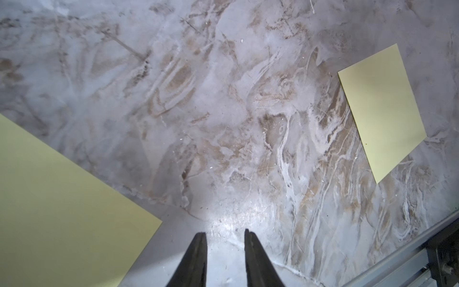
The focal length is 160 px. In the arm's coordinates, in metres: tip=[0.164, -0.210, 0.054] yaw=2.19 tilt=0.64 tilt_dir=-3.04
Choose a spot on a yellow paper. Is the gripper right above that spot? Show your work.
Yellow paper: pixel (378, 92)
Where the gripper would land: (208, 213)
Offset right in the picture: about 0.238 m
Offset up in the picture: about 0.129 m
Picture right, in the arm's axes = (cos(yaw), sin(yaw)) = (cos(2.19), sin(2.19)) = (-0.580, 0.814)
Picture up, in the arm's axes = (-sin(yaw), cos(yaw)) = (-0.814, -0.580)
Move = offset right * picture right + offset up * picture up = 0.238 * (-0.580, 0.814) + 0.129 * (-0.814, -0.580) = (-0.243, 0.119) m
Target = tip + move = (0.164, -0.210) + (-0.243, 0.119) = (-0.079, -0.091) m
Distance to move = sqrt((-0.243)^2 + 0.119^2) = 0.271 m
Lined up (within 0.02 m)? 0.271 >= 0.02, so no
